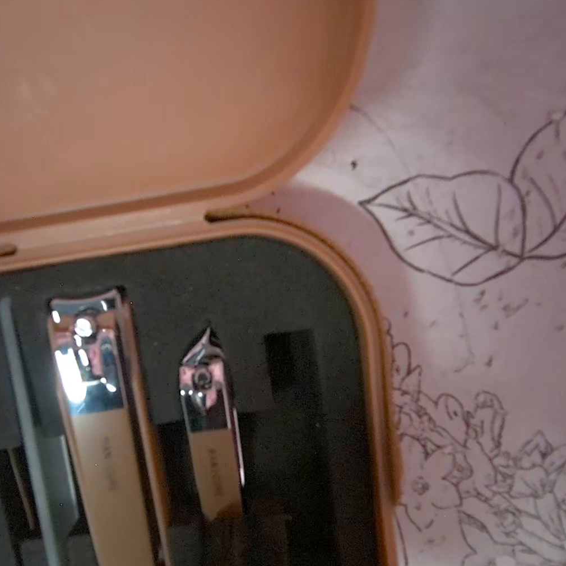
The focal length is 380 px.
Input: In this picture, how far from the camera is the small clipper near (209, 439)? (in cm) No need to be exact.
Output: 9 centimeters
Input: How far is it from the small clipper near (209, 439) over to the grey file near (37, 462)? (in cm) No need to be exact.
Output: 4 centimeters
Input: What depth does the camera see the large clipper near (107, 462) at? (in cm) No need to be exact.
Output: 9 centimeters
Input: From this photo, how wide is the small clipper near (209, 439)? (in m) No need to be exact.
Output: 0.01 meters
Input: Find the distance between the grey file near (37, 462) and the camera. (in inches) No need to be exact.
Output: 3 inches
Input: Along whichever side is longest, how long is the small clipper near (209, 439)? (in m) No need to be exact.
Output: 0.04 meters
